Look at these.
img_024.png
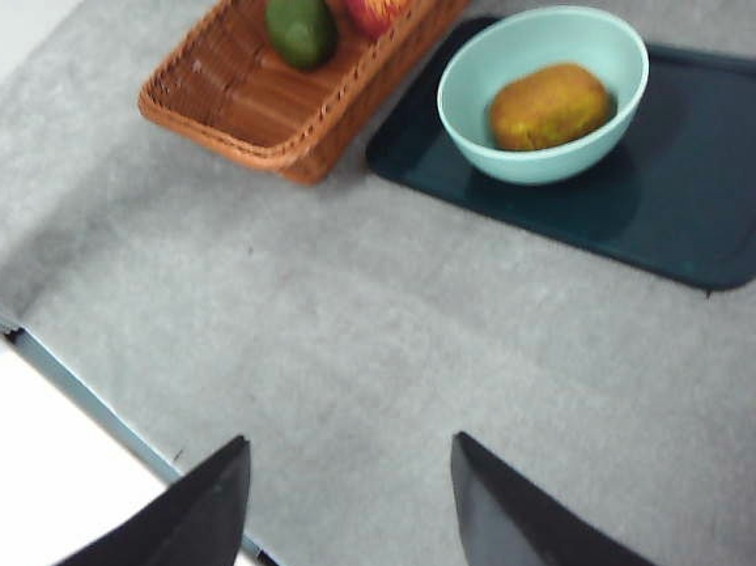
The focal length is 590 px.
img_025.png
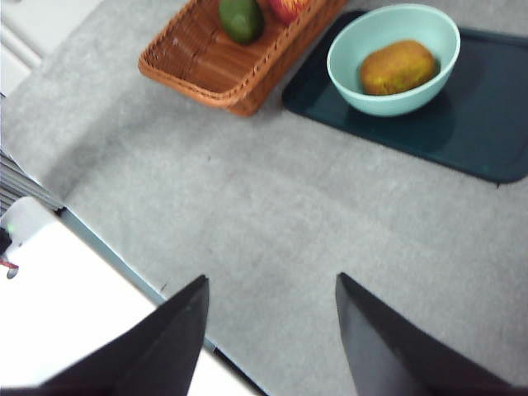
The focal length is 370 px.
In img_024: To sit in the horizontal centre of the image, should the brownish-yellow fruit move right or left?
left
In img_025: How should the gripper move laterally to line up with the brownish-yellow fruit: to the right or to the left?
right
